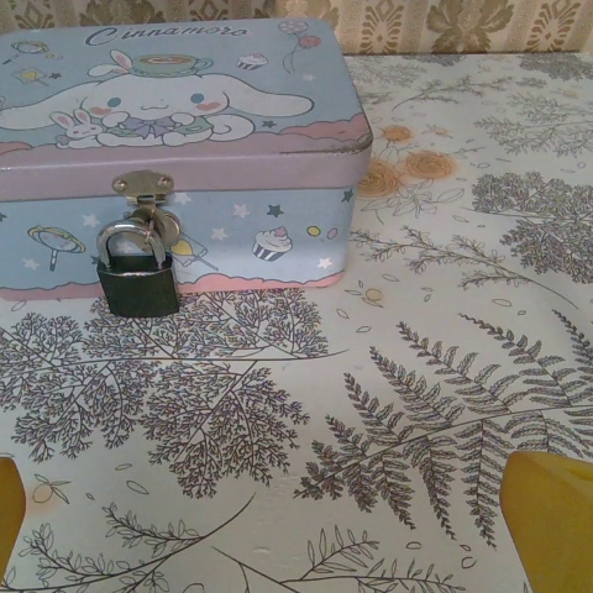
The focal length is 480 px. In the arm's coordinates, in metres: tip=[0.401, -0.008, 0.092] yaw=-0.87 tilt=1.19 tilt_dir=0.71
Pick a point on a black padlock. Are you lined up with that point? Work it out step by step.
Black padlock: at (138, 287)
Going straight down, the gripper lands at: (266, 580)
Offset right in the image ≈ -0.052 m
Offset up in the image ≈ 0.107 m
Image right, in the arm's axes = (cos(yaw), sin(yaw)) = (cos(-0.87), sin(-0.87)) = (0.645, -0.764)
Image up, in the arm's axes = (-sin(yaw), cos(yaw)) = (0.764, 0.645)
Move = offset right × image right + offset up × image up = -0.052 × (0.645, -0.764) + 0.107 × (0.764, 0.645) = (0.048, 0.109) m
New position = tip + move = (0.401, -0.008) + (0.048, 0.109) = (0.449, 0.101) m
Length of the move = √(0.048² + 0.109²) = 0.119 m
Lined up (within 0.02 m)? 0.119 ≥ 0.02, so no
